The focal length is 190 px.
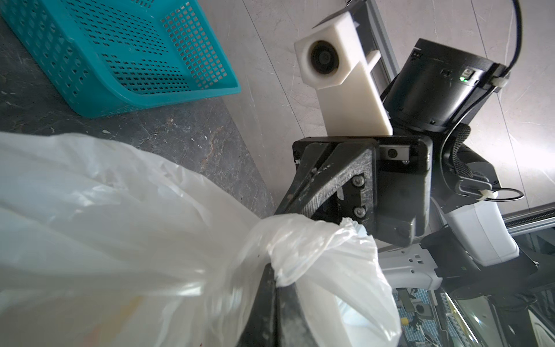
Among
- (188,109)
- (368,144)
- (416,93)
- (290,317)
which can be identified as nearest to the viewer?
(290,317)

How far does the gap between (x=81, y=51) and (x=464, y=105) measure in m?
0.330

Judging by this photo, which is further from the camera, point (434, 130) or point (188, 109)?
point (188, 109)

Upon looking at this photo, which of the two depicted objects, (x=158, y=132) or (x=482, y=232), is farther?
(x=158, y=132)

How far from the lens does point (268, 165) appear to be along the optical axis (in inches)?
29.46

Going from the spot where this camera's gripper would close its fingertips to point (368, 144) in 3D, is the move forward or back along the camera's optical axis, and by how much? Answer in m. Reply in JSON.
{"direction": "forward", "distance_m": 0.024}

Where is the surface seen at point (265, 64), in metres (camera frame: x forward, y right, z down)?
(0.645, -0.038, -0.315)

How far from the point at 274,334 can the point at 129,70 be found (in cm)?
43.0

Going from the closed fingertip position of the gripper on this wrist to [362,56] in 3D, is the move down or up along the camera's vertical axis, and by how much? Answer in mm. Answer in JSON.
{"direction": "up", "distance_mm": 113}

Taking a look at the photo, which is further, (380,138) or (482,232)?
(482,232)

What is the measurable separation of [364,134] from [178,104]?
41.1 centimetres

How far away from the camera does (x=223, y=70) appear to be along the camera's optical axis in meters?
0.490

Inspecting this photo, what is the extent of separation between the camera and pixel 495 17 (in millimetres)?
493

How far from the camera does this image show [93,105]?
22.5 centimetres

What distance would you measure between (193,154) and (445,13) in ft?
2.389

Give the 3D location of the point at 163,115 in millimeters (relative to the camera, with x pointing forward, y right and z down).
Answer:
(373, -218, -91)

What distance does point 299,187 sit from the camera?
112 millimetres

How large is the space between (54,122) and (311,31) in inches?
11.50

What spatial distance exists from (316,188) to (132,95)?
210 millimetres

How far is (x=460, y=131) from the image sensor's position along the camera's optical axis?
17.2 cm

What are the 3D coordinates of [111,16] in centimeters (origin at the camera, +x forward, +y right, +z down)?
(35.1, -30.1, -25.3)

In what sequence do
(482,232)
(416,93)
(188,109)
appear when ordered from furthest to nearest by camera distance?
(188,109), (482,232), (416,93)

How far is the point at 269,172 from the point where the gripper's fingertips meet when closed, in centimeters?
66.0

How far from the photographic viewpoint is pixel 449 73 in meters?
0.150

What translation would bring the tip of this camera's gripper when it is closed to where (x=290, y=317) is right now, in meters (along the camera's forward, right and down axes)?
(-0.032, 0.004, -0.004)

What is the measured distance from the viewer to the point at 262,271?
83mm

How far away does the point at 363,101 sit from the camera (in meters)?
0.131
